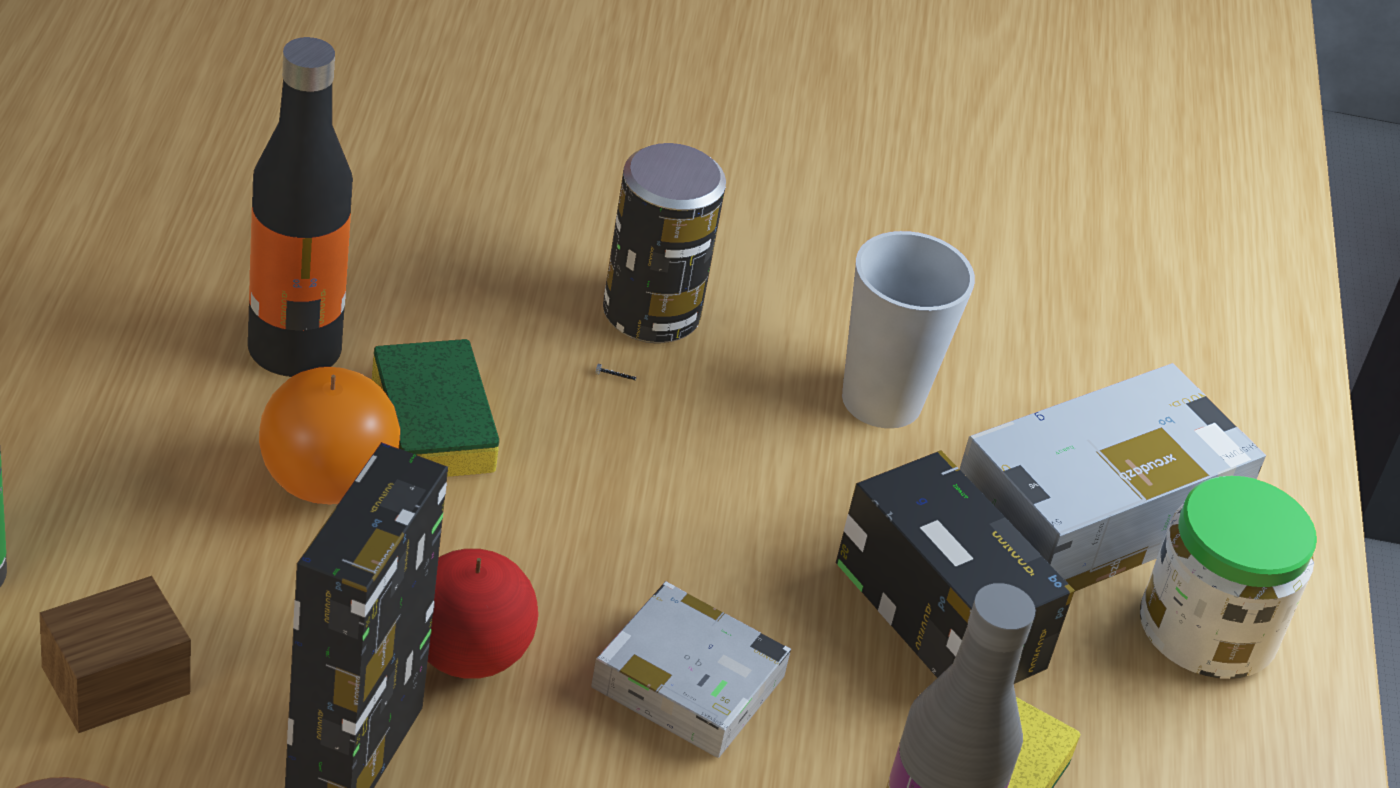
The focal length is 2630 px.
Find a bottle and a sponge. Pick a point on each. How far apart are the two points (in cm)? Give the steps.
Bottle: at (300, 223), depth ≈ 157.9 cm
Sponge: at (439, 403), depth ≈ 162.4 cm
Gap in the image plane ≈ 13.4 cm
Depth gap = 162.4 − 157.9 = 4.5 cm
Distance = √(gap in the image plane² + depth gap²) = √(13.4² + 4.5²) = 14.1 cm
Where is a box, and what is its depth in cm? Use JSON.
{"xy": [364, 623], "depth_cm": 129.9}
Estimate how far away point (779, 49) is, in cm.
200.1
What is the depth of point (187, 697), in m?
1.465
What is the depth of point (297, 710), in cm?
136.1
